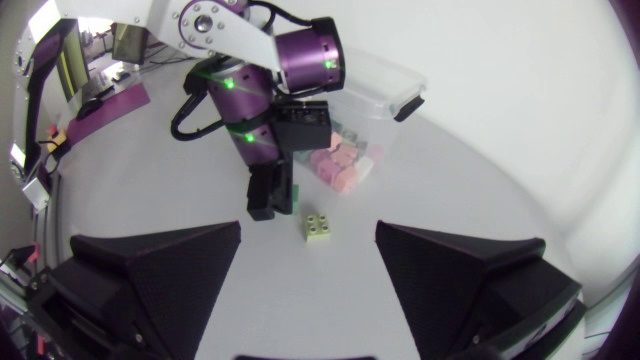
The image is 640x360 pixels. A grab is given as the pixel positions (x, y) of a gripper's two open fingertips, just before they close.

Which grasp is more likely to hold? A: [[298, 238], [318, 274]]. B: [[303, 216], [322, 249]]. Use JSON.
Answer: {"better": "B", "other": "slips"}

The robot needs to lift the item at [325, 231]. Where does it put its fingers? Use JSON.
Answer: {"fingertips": [[297, 225], [334, 239]]}

